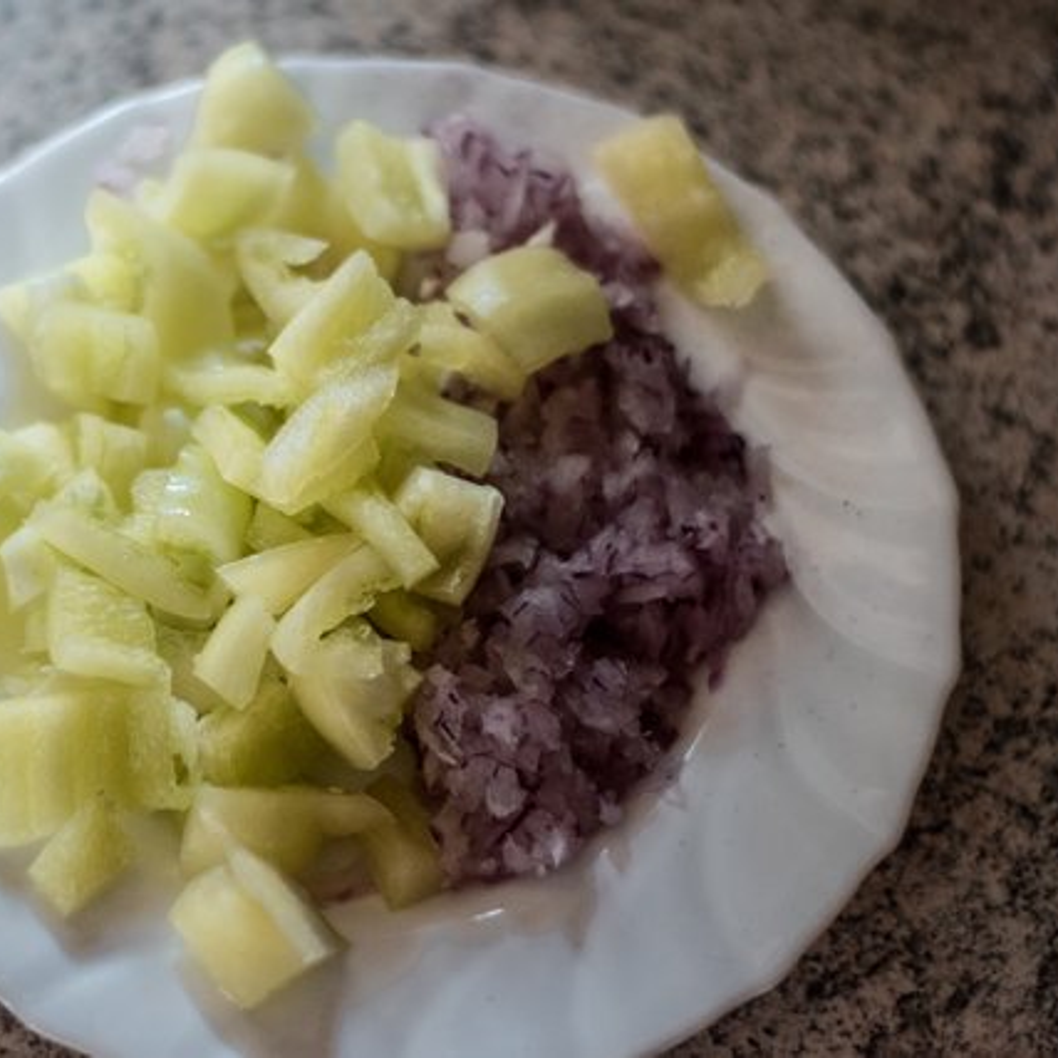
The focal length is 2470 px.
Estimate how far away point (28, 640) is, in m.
0.430
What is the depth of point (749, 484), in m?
0.442
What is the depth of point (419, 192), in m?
0.449
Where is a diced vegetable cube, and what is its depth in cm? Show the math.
Position in the image: (273, 823)
Edge pixels: (184, 833), (390, 813)
Size in the image = sqrt((390 - 184)^2 + (833 - 813)^2) = 207 px
Actual size: about 3.4 cm
Distance from the camera = focal length * actual size / size in the image = 2470 * 3.4 / 207 = 40.6 cm
